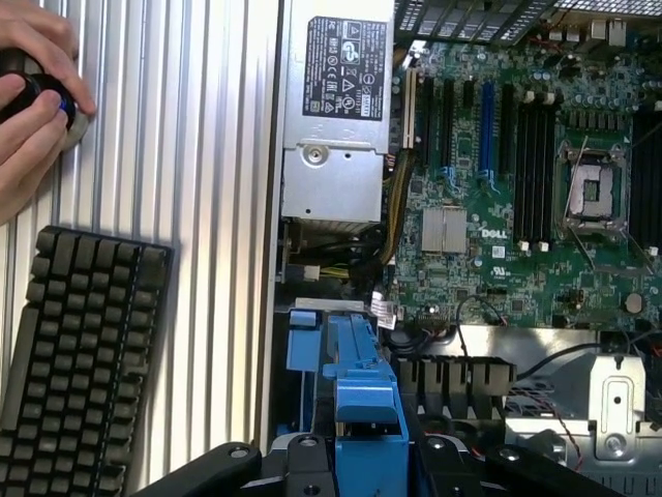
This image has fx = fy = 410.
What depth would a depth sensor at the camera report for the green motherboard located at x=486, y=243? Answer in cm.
40.4cm
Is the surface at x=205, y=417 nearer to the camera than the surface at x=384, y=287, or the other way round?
The surface at x=384, y=287
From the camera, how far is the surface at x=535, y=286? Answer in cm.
40.6cm
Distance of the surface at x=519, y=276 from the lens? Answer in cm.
40.5cm
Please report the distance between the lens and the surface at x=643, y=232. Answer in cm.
40.8cm
